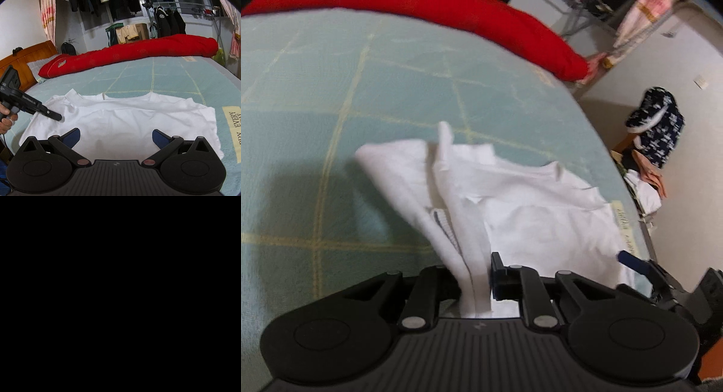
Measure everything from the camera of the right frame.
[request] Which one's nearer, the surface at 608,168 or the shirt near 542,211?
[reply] Of the surface at 608,168 and the shirt near 542,211, the shallower in depth is the shirt near 542,211.
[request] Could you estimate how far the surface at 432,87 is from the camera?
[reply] The surface at 432,87 lies at roughly 0.312 meters from the camera.
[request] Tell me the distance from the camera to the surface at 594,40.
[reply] From where the picture was taken, the surface at 594,40 is about 1.570 meters away.
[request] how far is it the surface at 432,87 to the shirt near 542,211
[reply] Between the surface at 432,87 and the shirt near 542,211, the distance is 0.246 meters.
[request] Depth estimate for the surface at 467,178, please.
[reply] Judging by eye, the surface at 467,178 is 0.249 meters from the camera.
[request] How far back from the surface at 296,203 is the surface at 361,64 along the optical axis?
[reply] Along the viewing axis, the surface at 361,64 lies beyond the surface at 296,203 by 0.119 meters.
